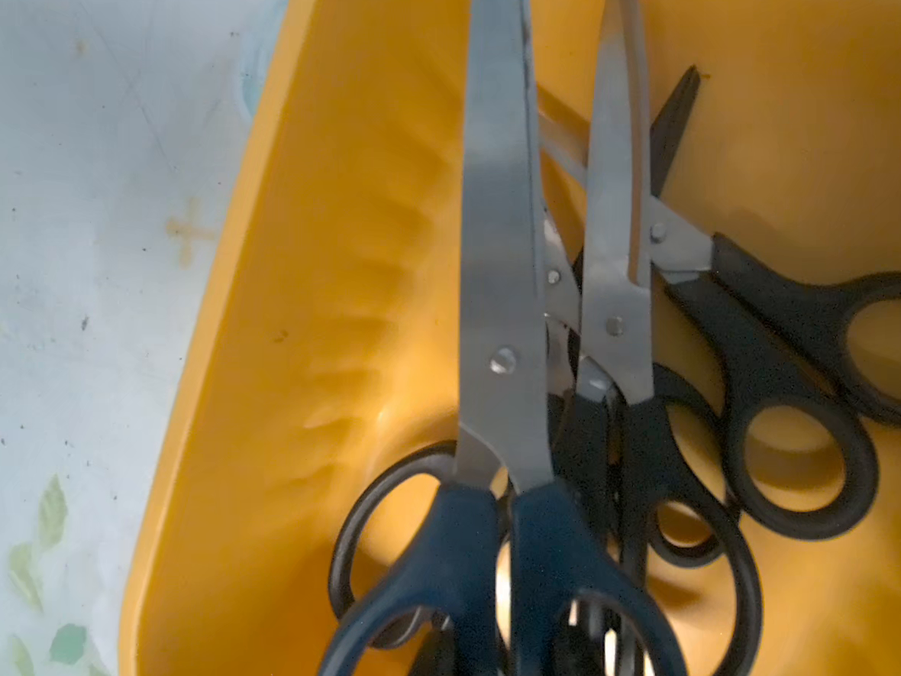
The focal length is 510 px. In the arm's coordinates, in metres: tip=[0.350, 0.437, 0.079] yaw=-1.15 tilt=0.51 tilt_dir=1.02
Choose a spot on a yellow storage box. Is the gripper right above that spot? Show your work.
Yellow storage box: pixel (307, 277)
Spot straight below the gripper: (490, 643)
Offset right in the image ≈ -0.052 m
Offset up in the image ≈ 0.065 m
Image right, in the arm's axes = (cos(yaw), sin(yaw)) = (cos(-1.15), sin(-1.15)) = (0.408, -0.913)
Image up, in the arm's axes = (-sin(yaw), cos(yaw)) = (0.913, 0.408)
Move = offset right × image right + offset up × image up = -0.052 × (0.408, -0.913) + 0.065 × (0.913, 0.408) = (0.038, 0.074) m
Target = tip + move = (0.350, 0.437) + (0.038, 0.074) = (0.388, 0.511) m
Distance to move = √(0.038² + 0.074²) = 0.083 m
Lined up (within 0.02 m)? 0.083 ≥ 0.02, so no
